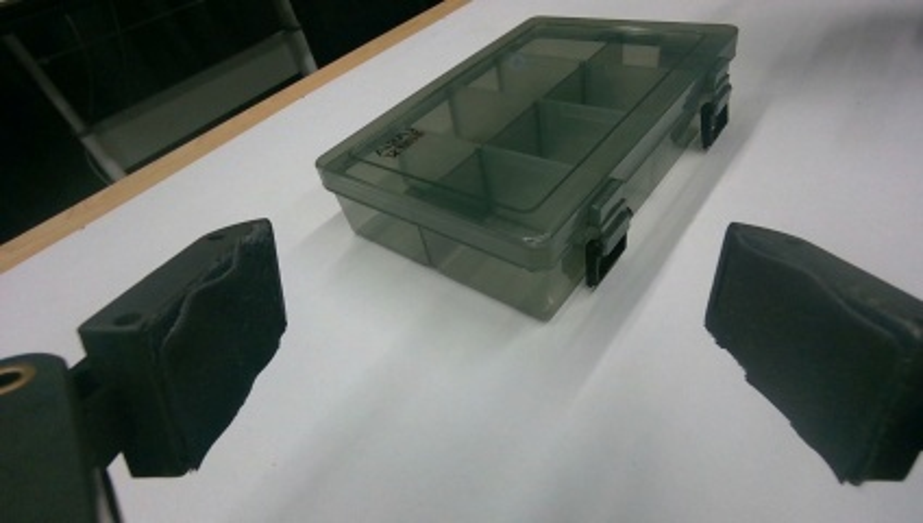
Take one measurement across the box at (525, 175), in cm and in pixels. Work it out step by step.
Physical size: about 20.9 cm
Opposite edges: (403, 256), (736, 37)
Size in the image = sqrt((736 - 403)^2 + (256 - 37)^2) = 399 px
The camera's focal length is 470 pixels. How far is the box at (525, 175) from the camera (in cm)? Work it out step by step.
Depth = focal length * physical size / size in the image = 470 * 20.9 / 399 = 24.6 cm
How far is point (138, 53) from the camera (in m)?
1.420
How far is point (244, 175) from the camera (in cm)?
34.0
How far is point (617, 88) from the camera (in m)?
0.264
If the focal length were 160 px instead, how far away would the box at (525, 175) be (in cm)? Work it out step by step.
Depth = focal length * physical size / size in the image = 160 * 20.9 / 399 = 8.4 cm
